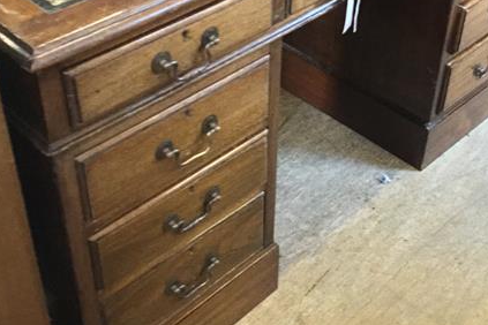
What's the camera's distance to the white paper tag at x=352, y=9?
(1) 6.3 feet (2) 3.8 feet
(1)
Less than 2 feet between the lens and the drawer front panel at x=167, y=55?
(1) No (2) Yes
(1)
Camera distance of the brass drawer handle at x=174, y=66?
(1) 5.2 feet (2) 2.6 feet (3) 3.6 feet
(1)
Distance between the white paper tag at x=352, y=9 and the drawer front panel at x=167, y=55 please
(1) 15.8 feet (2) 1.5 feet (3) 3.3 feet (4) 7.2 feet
(2)
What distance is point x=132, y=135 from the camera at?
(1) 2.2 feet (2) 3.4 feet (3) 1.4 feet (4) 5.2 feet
(4)
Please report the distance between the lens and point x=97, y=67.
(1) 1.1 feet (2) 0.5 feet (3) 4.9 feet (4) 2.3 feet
(3)
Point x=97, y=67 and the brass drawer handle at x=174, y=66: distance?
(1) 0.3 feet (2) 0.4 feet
(2)
